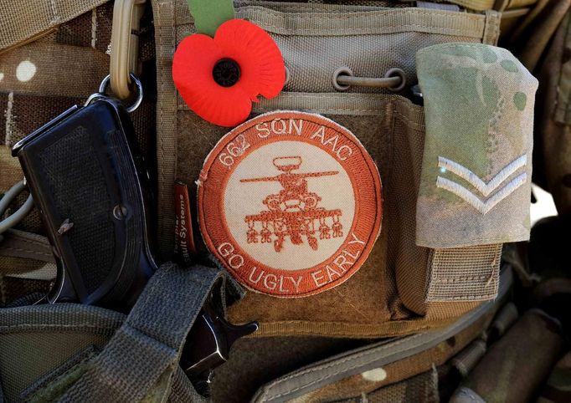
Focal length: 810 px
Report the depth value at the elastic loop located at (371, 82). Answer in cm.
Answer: 42.6 centimeters, roughly.
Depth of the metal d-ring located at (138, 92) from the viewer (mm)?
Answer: That's 425 millimeters.
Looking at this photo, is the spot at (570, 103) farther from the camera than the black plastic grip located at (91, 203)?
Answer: yes
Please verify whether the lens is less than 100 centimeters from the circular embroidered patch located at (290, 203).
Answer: yes
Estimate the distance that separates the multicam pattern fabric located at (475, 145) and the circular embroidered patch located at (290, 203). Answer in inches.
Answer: Roughly 3.8 inches.
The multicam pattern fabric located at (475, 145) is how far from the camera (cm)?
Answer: The multicam pattern fabric located at (475, 145) sits about 39.1 centimeters away.
